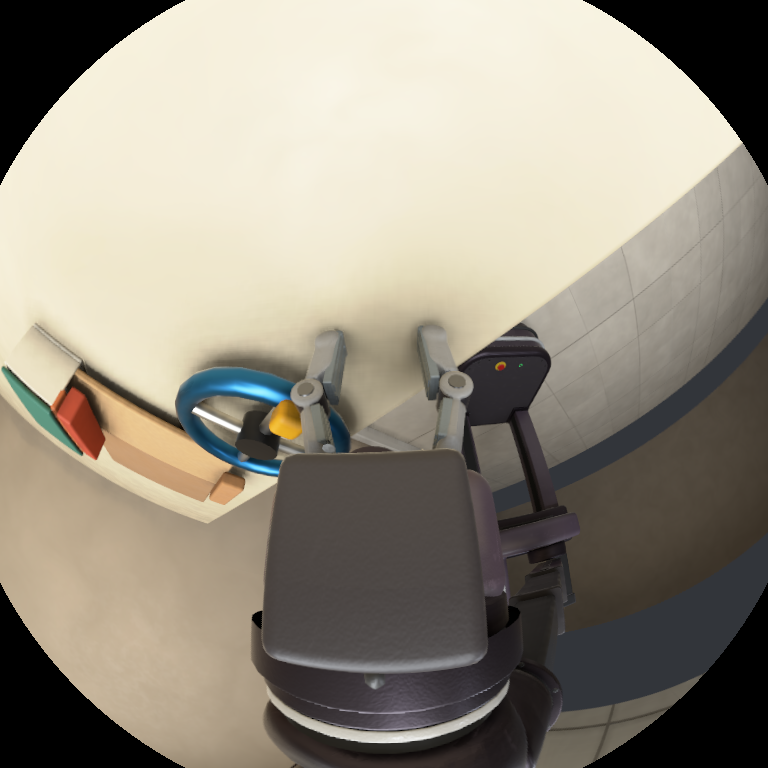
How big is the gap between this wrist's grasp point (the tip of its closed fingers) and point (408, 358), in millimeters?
23

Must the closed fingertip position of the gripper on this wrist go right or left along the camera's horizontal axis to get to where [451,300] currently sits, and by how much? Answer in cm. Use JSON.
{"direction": "right", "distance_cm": 3.2}

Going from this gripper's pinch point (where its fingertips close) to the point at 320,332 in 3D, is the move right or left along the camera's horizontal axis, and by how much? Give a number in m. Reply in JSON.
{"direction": "left", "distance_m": 0.030}

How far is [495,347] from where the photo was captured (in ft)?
3.241

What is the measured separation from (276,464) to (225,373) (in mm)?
111

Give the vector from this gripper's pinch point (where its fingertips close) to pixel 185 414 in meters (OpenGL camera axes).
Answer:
(-0.124, -0.034, -0.011)

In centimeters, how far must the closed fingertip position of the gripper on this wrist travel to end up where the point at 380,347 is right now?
1.3

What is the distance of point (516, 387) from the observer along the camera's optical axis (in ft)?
3.717

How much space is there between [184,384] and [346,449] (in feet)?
0.354

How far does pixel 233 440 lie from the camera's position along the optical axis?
0.207m

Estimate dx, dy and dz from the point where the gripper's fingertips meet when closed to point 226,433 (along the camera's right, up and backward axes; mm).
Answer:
(-137, -58, -78)

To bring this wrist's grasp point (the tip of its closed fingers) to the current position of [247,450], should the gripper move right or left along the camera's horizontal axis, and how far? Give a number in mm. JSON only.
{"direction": "left", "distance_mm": 90}

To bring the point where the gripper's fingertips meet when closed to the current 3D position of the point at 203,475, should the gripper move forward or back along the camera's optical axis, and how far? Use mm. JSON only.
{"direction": "forward", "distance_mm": 124}

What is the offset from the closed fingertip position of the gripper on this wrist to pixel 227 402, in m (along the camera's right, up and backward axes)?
(-0.111, -0.028, -0.045)

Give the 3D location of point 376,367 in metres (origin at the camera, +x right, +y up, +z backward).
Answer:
(-0.004, 0.009, -0.142)

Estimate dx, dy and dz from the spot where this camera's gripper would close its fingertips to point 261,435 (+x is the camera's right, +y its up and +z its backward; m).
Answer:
(-0.075, -0.046, -0.029)

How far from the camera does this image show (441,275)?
0.101m

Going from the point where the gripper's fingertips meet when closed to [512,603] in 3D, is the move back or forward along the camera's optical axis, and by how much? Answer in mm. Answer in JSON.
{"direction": "forward", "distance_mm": 128}

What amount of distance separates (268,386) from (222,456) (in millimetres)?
110

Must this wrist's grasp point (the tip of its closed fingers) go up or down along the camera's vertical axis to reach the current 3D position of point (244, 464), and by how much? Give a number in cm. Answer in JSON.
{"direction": "down", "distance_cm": 8.1}
